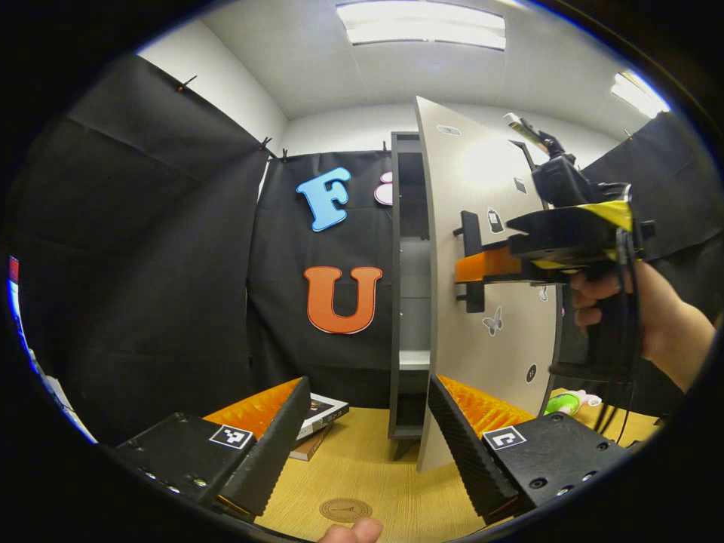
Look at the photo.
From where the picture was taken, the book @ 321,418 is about 50.8 cm away.
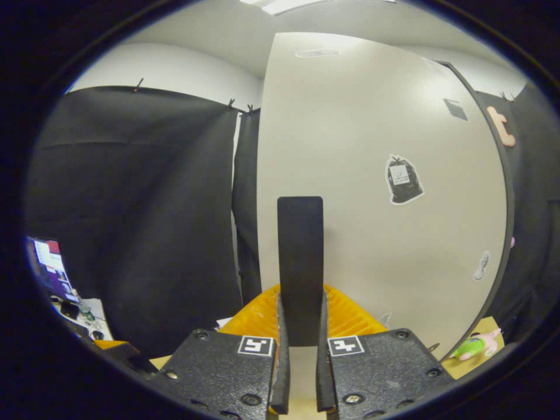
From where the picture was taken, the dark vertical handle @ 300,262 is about 11.6 cm away.
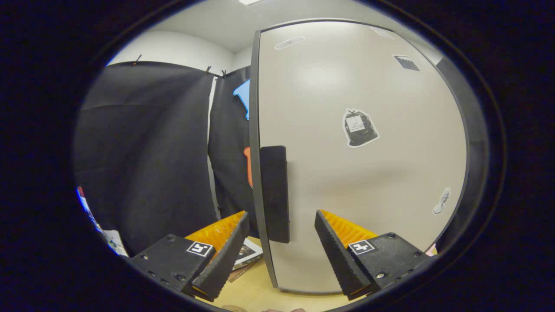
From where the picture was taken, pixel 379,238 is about 6.1 cm away.
